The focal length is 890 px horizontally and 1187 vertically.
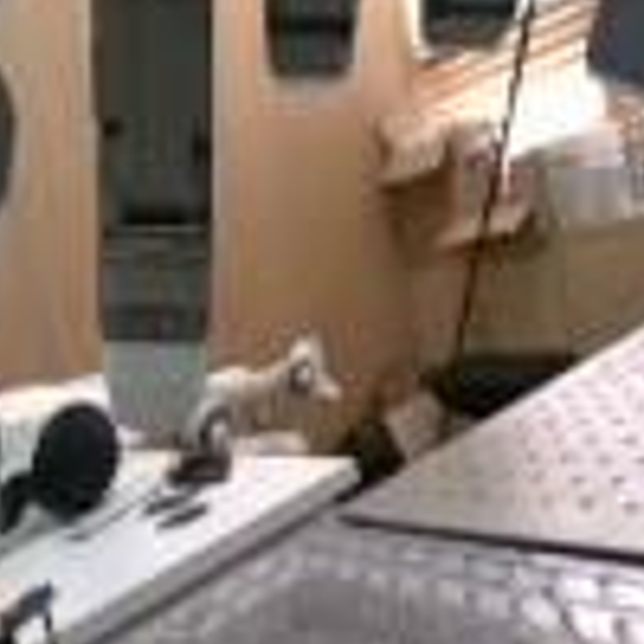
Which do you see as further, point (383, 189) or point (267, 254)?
point (383, 189)

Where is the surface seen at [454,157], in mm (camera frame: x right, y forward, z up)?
(485, 3341, 456)

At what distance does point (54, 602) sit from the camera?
0.778 m

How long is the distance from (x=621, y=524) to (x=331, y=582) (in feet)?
0.452

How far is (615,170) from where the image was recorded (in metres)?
2.858

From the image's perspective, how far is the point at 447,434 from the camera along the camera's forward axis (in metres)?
2.804

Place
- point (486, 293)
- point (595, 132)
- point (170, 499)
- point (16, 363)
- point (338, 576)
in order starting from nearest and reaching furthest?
point (338, 576), point (170, 499), point (16, 363), point (595, 132), point (486, 293)

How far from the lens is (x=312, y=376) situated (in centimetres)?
296.0

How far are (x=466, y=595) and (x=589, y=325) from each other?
2639mm

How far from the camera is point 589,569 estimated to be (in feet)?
1.212

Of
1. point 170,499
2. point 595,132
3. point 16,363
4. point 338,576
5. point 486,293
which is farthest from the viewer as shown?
point 486,293

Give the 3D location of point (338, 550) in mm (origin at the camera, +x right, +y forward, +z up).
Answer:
(8, 479, -94)

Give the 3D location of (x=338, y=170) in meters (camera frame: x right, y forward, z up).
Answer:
(0.057, 3.443, 0.437)

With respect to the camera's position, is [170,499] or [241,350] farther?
[241,350]

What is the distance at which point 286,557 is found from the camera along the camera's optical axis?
1.628 ft

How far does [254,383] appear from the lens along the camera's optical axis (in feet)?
9.199

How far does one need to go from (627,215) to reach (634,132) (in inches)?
10.87

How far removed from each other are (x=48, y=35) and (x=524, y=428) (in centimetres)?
247.9

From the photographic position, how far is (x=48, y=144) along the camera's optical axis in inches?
106.15

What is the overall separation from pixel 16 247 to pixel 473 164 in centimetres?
165.1

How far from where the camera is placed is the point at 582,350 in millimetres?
2942

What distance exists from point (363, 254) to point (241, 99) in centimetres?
67.4
